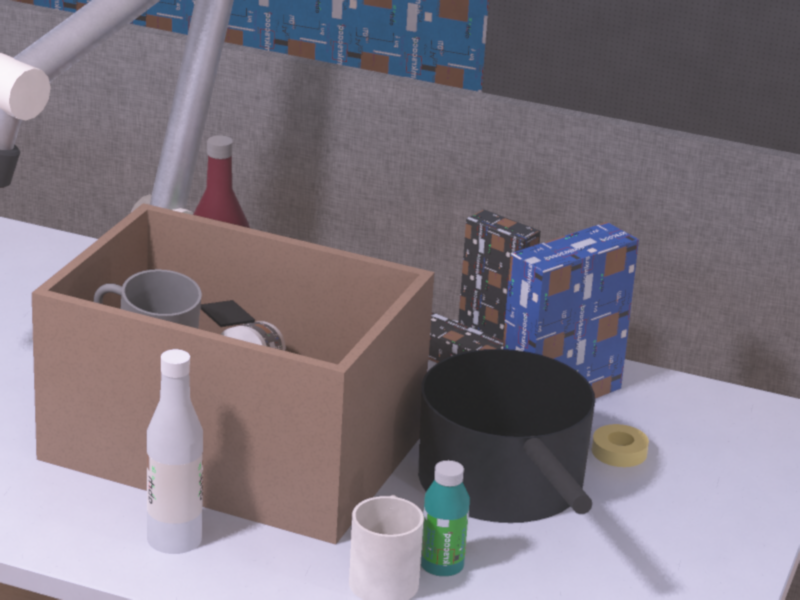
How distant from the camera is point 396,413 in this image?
2488mm

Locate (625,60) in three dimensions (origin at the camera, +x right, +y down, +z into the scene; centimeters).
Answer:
(44.2, -47.0, 424.5)

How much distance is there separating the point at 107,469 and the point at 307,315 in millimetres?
304

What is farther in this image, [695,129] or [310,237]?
[695,129]

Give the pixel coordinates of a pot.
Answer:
(511,409)

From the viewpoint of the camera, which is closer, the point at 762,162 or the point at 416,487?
the point at 416,487

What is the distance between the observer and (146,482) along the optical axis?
245.9 cm

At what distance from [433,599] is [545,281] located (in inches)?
17.17

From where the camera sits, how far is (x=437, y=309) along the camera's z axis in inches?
122.48

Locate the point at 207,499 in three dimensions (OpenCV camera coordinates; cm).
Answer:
(-21.7, 22.4, 243.4)

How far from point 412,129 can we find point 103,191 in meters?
0.521

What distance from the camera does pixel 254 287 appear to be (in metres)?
2.593

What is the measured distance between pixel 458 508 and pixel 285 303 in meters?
0.403

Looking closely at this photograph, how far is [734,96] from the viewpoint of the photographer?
4196 millimetres

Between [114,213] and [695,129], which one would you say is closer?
[114,213]

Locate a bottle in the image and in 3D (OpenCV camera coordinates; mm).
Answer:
(174, 462), at (-240, 173, 2303)

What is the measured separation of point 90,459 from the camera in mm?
2476

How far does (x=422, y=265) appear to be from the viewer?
308.8 cm

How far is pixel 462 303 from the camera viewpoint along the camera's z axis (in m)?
2.795
